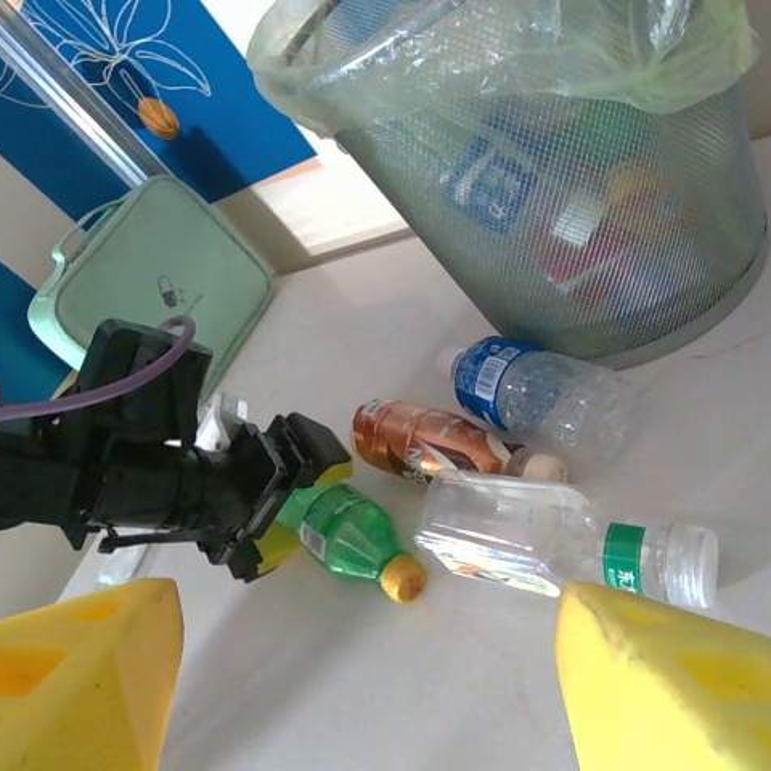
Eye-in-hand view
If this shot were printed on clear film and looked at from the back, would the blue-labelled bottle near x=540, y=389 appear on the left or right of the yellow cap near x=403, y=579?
left
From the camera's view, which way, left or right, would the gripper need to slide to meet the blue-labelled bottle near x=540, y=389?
right
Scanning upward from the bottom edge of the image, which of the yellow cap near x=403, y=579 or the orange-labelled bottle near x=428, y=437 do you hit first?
the yellow cap
